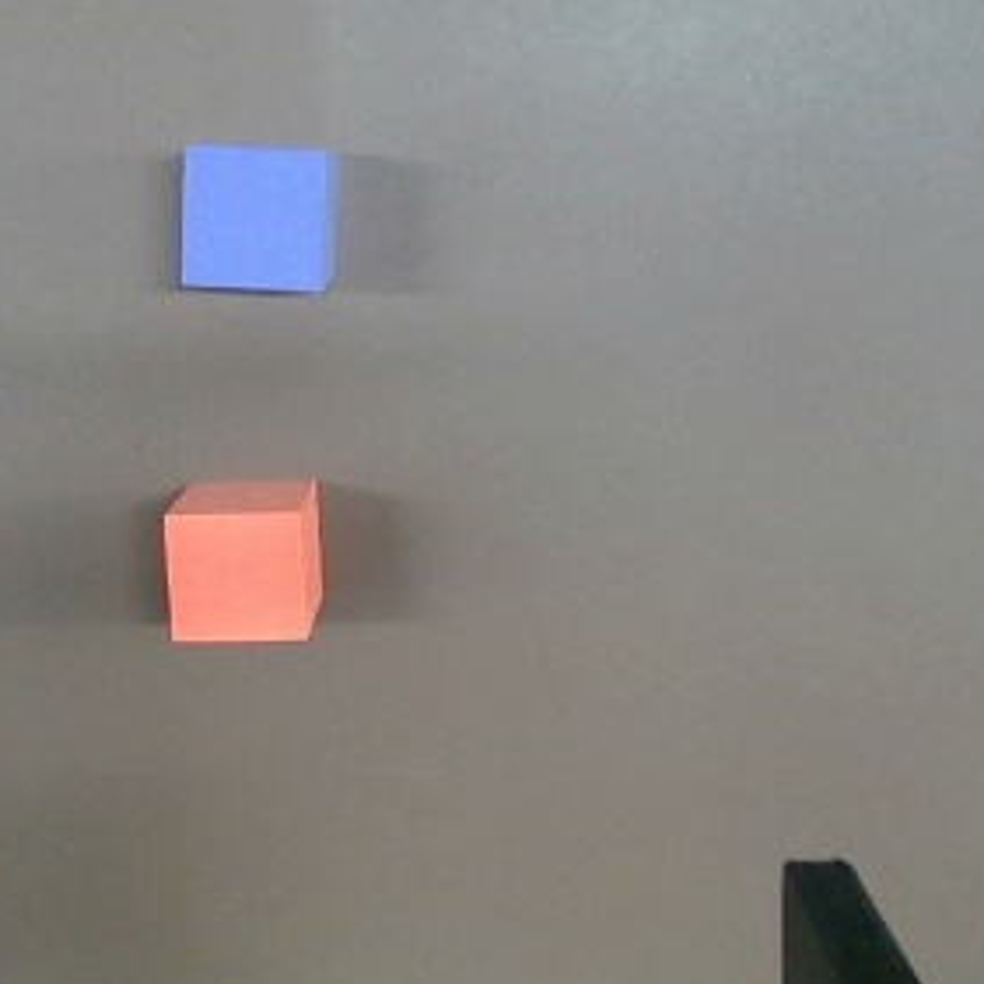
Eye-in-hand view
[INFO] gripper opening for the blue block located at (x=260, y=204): 0.063m.
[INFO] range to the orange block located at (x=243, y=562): 0.609m.
